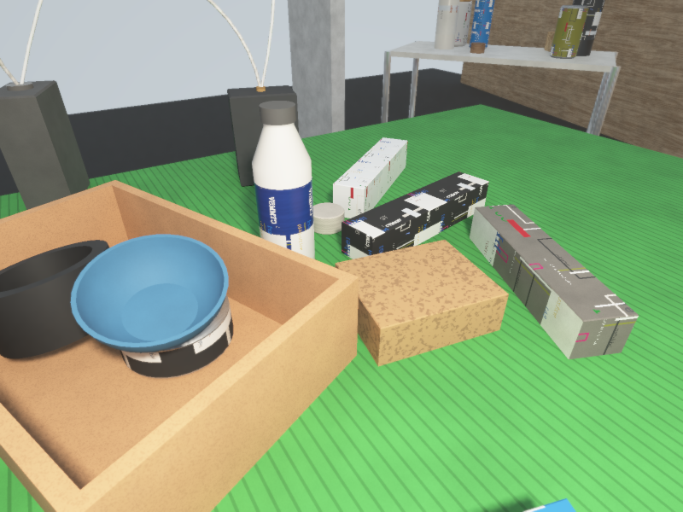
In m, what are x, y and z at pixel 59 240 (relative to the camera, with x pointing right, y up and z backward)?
(-0.267, 0.015, -0.414)

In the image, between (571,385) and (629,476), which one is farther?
(571,385)

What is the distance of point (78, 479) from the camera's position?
25.6 centimetres

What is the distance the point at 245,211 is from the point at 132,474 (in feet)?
1.316

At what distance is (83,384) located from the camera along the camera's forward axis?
31.6cm

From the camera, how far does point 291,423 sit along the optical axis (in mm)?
290

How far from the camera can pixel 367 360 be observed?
1.113ft

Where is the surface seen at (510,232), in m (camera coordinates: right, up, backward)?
(0.165, 0.023, -0.428)

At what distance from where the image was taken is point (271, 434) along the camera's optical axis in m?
0.272

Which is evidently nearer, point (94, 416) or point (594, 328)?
point (94, 416)

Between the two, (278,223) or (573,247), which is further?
(573,247)

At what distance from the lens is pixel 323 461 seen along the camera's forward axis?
0.269 meters

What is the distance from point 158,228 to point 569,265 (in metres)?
0.378

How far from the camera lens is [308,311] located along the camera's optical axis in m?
0.272

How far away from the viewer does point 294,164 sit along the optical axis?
372mm

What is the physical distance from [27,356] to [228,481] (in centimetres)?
17.9

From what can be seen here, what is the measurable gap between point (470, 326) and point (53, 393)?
1.024 ft
